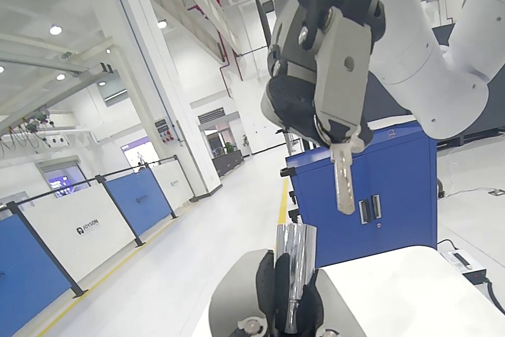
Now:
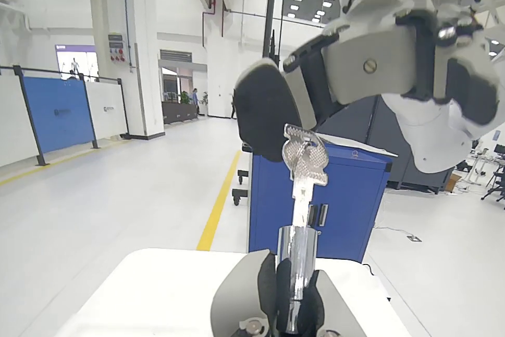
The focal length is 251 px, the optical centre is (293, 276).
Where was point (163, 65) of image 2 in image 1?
[205, 128]
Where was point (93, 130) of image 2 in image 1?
[168, 204]
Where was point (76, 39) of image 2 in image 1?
[133, 136]
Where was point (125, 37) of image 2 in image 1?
[167, 119]
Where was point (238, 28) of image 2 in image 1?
[253, 66]
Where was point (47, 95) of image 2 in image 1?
[127, 189]
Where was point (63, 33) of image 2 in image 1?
[122, 135]
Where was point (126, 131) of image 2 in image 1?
[193, 194]
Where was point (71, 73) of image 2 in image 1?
[139, 165]
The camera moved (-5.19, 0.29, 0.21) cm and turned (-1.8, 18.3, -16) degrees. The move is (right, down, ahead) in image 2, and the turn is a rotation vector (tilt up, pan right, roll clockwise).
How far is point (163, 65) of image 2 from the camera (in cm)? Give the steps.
Match in image 1: (205, 128)
Lens distortion: too large to triangulate
Depth by eye ≈ 584.3 cm
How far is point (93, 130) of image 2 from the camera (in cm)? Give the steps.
Match in image 1: (168, 204)
Lens distortion: too large to triangulate
Depth by eye ≈ 395.1 cm
